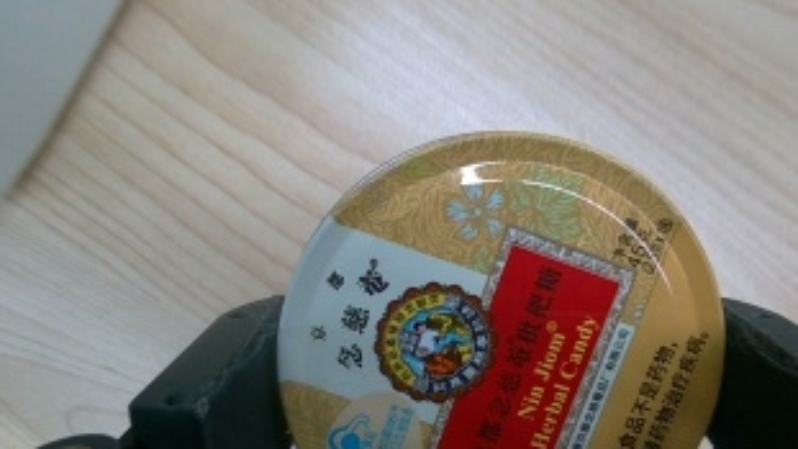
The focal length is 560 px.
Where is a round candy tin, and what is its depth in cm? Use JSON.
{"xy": [504, 337], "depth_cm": 7.4}
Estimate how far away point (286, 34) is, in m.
0.157
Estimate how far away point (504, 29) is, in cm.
16.0
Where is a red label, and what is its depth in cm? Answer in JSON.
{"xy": [552, 298], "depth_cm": 7.3}
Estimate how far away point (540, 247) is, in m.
0.072
